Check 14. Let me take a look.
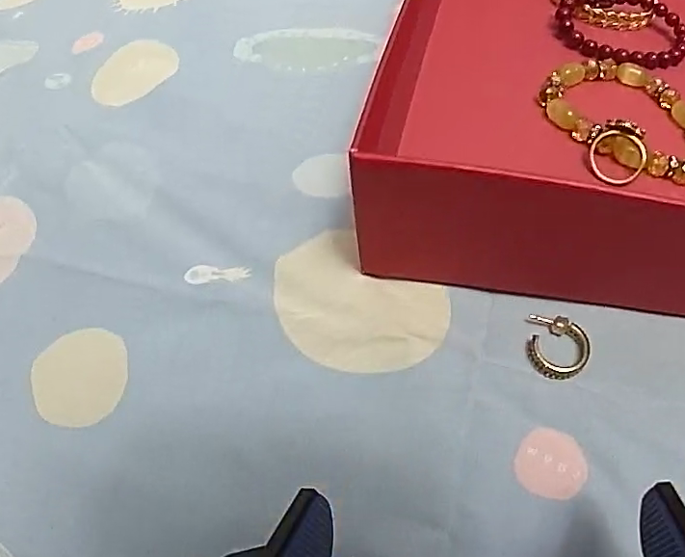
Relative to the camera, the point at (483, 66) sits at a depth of 23 cm.
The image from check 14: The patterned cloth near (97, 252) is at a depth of 19 cm.
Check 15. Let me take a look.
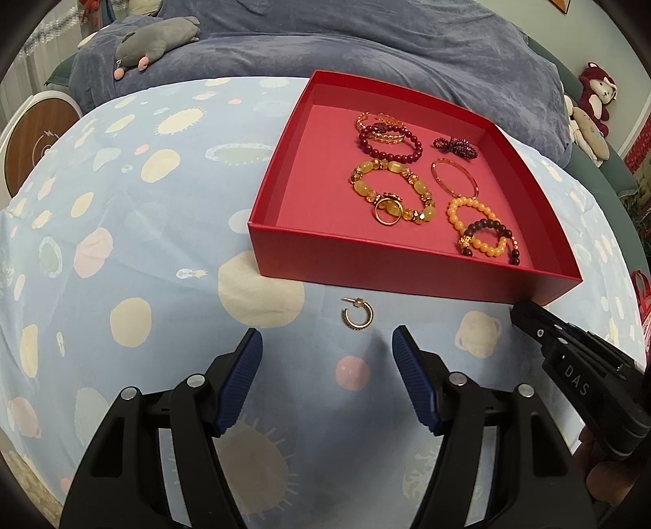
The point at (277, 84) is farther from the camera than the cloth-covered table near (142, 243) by 15 cm.
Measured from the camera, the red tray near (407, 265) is 12 cm away.
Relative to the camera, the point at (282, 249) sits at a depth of 12 cm.
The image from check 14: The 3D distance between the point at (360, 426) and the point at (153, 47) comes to 21 cm.
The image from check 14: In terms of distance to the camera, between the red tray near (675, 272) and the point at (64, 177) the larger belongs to the point at (64, 177).
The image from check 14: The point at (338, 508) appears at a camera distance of 14 cm.
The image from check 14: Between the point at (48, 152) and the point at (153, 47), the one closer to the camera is the point at (48, 152).
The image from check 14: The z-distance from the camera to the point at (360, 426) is 15 cm.
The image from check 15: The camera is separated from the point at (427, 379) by 8 cm.
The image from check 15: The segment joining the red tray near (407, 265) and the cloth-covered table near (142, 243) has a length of 18 cm.
